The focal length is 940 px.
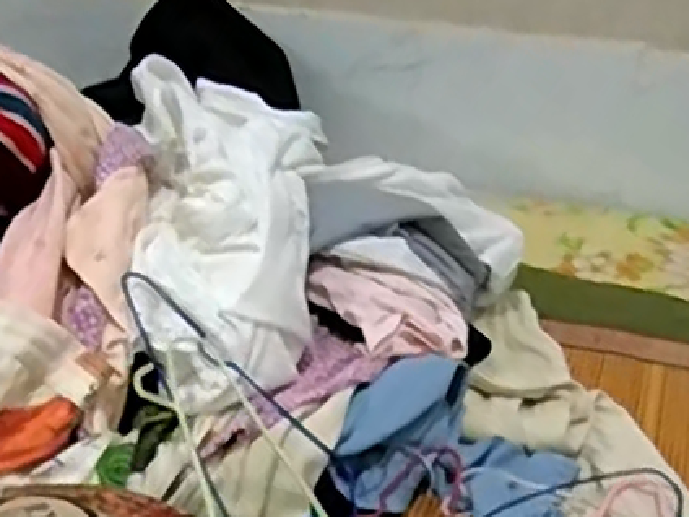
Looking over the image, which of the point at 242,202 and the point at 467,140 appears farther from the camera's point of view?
the point at 467,140

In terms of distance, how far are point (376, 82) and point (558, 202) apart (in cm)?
32.9

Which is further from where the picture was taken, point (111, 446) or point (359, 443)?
point (359, 443)

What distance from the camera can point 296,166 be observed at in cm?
96.6

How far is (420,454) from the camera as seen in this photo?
760 millimetres

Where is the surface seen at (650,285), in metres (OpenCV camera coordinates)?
(0.377, 0.033, 1.141)

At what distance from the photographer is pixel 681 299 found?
3.603 ft

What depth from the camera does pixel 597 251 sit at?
3.969 feet

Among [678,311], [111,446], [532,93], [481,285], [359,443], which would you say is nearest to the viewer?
[111,446]

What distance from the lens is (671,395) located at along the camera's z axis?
0.895 metres

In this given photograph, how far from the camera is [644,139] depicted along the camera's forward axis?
129.1 centimetres

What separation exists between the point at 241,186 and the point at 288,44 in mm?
704

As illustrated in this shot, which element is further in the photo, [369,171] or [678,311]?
[678,311]

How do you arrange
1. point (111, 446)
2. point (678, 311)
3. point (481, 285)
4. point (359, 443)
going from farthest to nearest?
point (678, 311)
point (481, 285)
point (359, 443)
point (111, 446)

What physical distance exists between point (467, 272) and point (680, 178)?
0.515m

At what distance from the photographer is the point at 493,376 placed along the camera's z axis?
872mm

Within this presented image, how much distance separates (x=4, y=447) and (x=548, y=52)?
3.106ft

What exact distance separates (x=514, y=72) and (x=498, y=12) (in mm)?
88

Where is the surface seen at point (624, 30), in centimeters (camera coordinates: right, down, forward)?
(38.0, -31.0, 125.8)

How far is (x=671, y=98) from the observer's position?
1261 millimetres

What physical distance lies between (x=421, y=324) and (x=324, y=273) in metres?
0.107

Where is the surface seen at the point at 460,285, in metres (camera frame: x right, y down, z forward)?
(0.113, 0.026, 0.907)

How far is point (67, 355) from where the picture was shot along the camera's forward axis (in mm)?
679
